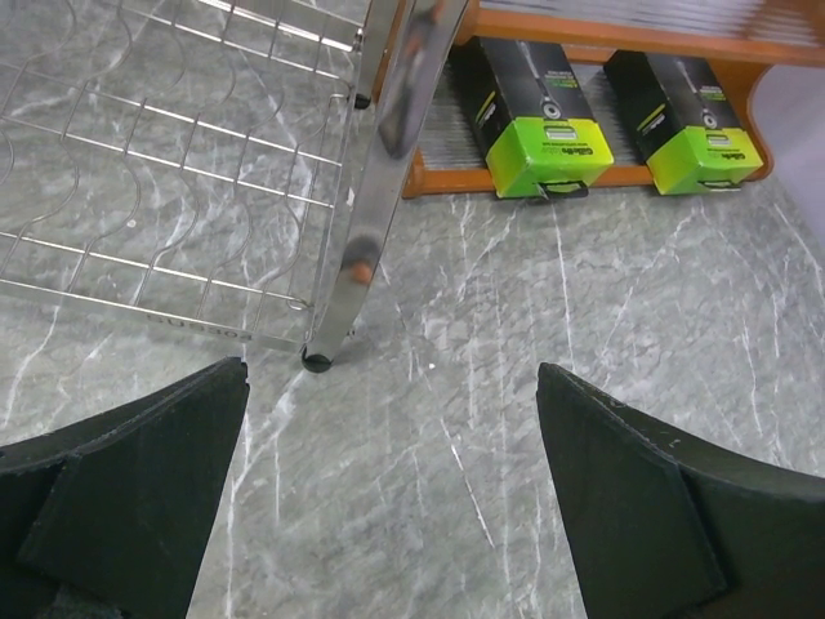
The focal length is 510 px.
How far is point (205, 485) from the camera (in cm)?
12.0
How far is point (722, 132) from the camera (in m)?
0.535
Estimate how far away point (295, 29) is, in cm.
42.8
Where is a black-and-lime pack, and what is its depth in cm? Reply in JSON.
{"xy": [543, 142], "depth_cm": 43.9}
